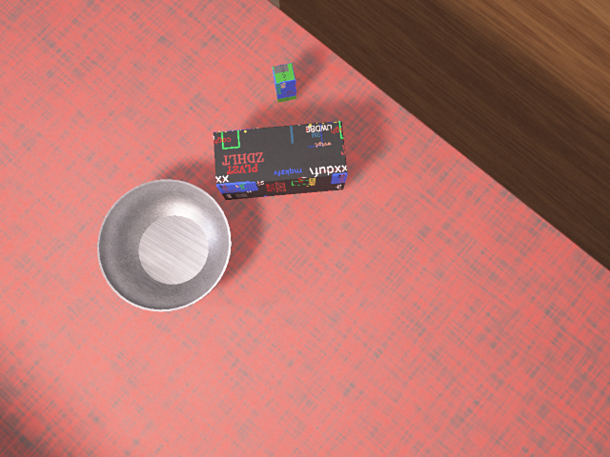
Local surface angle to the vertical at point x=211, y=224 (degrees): 54
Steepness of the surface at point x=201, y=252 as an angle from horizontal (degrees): 0
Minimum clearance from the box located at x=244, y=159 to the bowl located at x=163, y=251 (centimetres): 1.1
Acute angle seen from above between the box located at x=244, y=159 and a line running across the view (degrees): 5
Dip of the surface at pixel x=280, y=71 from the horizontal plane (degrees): 0
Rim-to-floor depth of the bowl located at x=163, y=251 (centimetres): 4.3
